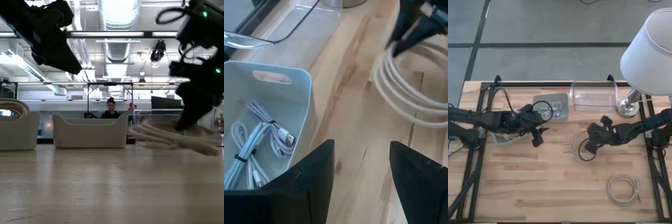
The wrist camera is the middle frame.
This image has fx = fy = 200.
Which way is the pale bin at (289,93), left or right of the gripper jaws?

left

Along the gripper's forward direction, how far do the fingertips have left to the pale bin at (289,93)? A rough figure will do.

19cm

